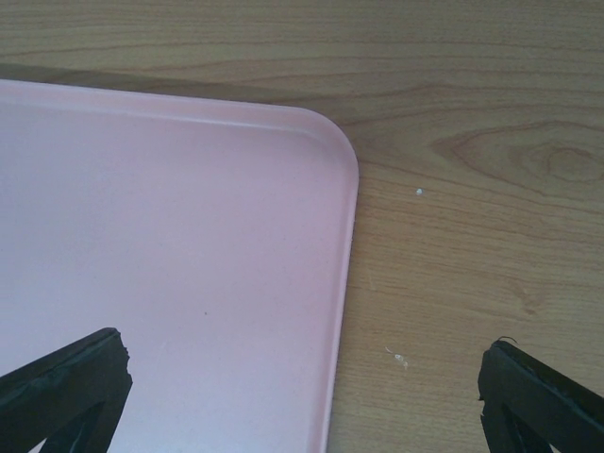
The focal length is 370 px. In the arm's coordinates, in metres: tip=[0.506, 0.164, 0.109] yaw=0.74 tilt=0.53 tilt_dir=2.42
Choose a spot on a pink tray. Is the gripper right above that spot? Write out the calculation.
Pink tray: at (179, 222)
Spot straight below the gripper: (319, 307)
Offset right in the picture ≈ -0.073 m
Offset up in the picture ≈ 0.043 m
Picture right, in the arm's axes = (cos(yaw), sin(yaw)) = (cos(0.74), sin(0.74)) = (0.738, 0.674)
Picture up, in the arm's axes = (-sin(yaw), cos(yaw)) = (-0.674, 0.738)
Move = offset right × picture right + offset up × picture up = -0.073 × (0.738, 0.674) + 0.043 × (-0.674, 0.738) = (-0.083, -0.017) m
Goal = tip + move = (0.506, 0.164) + (-0.083, -0.017) = (0.423, 0.147) m
Distance to move = √((-0.083)² + (-0.017)²) = 0.085 m
Lined up (within 0.02 m)? 0.085 ≥ 0.02, so no
